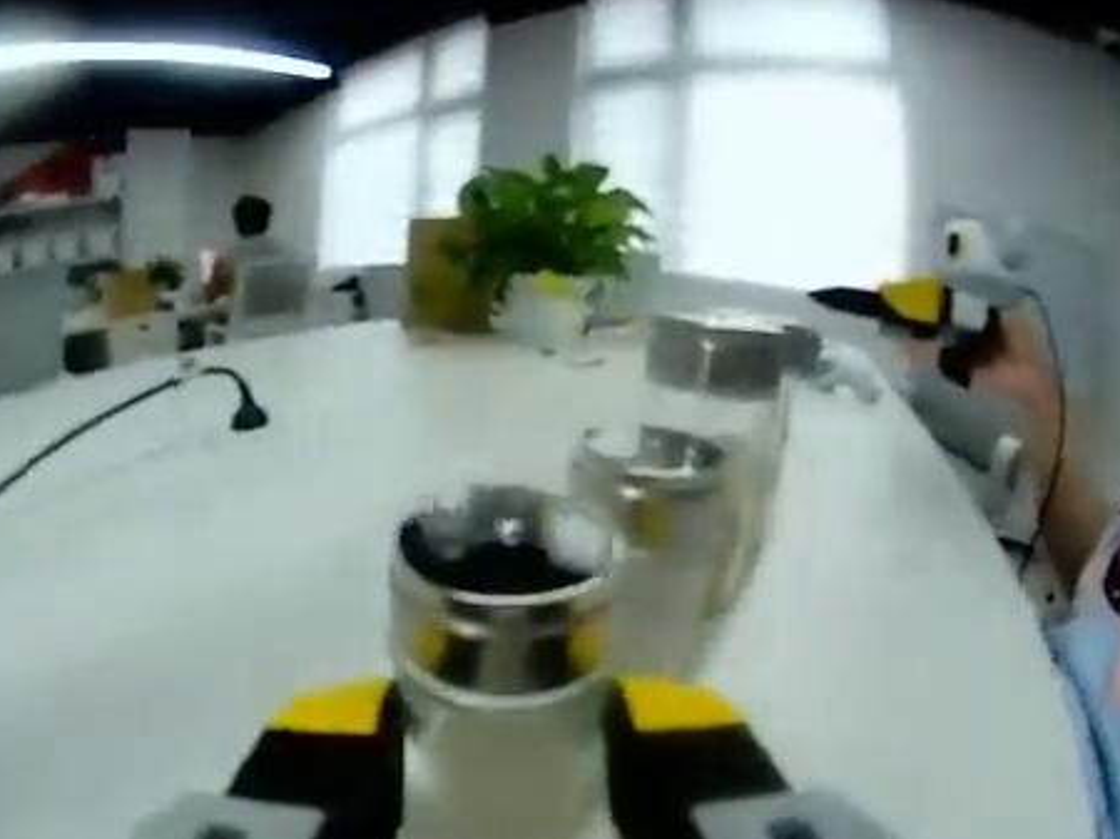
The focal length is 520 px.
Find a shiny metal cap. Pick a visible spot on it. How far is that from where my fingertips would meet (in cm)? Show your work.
Where the fingertips would meet: at (497, 653), depth ≈ 12.4 cm
Shiny metal cap: at (501, 568), depth ≈ 9.0 cm
Forward = object depth - fingertip depth = 9.0 - 12.4 = -3.4 cm
Right of the fingertips ≈ 0.1 cm
Down from the fingertips ≈ -3.0 cm
Distance = √(forward² + right² + down²) = √((-3.4)² + 0.1² + (-3.0)²) = 4.5 cm
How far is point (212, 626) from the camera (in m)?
0.181
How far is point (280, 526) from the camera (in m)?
0.265
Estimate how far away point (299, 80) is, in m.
3.609
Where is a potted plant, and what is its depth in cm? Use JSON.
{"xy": [551, 232], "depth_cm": 87.6}
